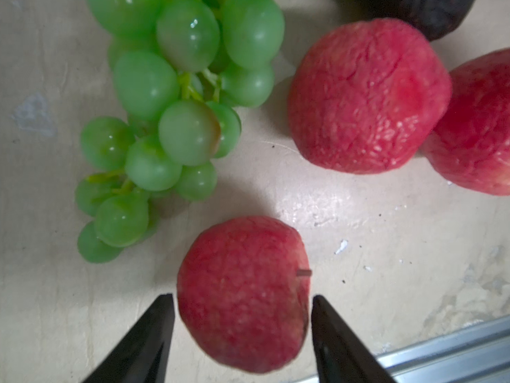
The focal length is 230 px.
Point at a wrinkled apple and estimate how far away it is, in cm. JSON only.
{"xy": [243, 264], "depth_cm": 8.8}
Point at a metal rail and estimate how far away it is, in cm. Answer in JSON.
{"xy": [493, 338], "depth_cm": 17.1}
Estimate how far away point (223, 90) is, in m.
0.082
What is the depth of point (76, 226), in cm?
11.3
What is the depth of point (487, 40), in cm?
12.7
